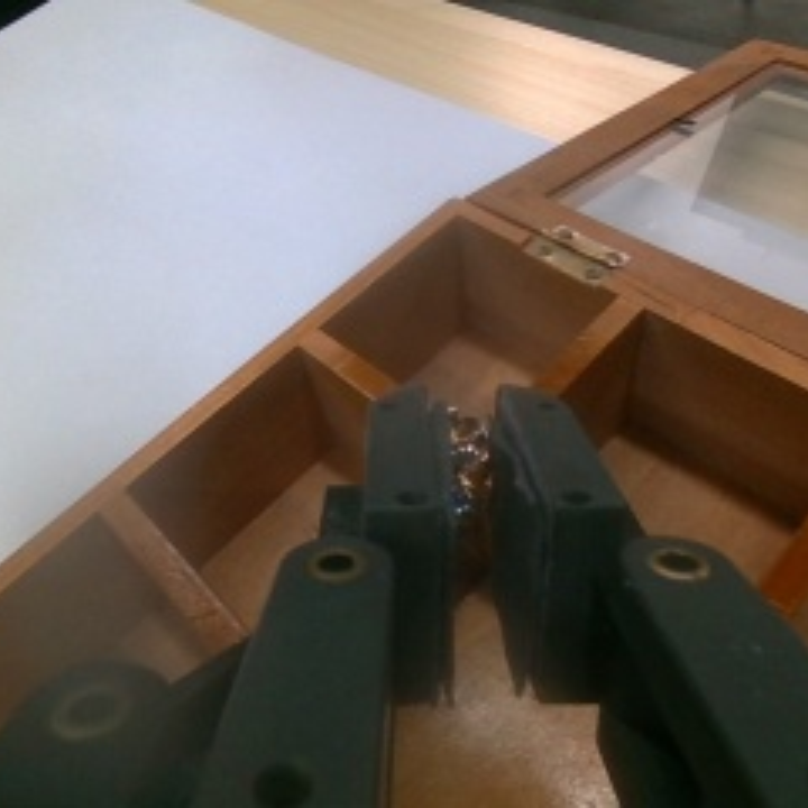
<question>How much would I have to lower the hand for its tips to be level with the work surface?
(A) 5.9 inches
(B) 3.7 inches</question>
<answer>(B)</answer>
